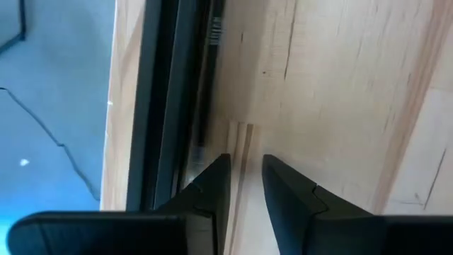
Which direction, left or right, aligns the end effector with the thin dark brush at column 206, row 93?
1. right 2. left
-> 2.
